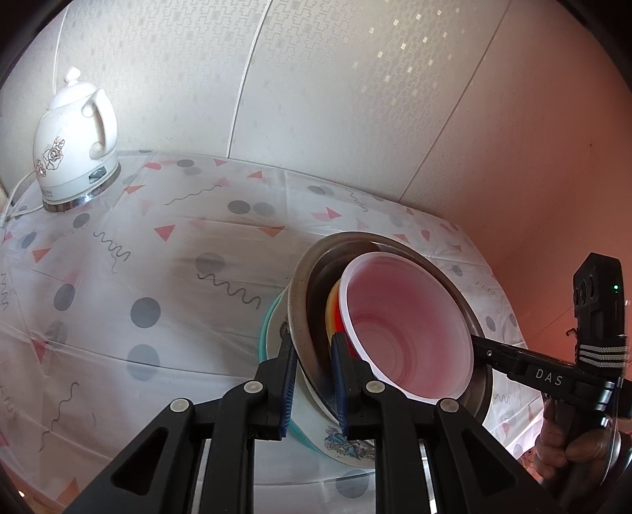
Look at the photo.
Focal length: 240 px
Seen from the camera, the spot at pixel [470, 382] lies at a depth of 14.3 cm.
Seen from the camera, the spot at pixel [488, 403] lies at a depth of 12.3 cm.
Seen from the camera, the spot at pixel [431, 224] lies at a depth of 47.4 cm.
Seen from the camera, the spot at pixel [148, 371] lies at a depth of 14.8 cm.
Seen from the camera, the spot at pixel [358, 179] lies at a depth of 47.5 cm.
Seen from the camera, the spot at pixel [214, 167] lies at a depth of 34.7 cm.
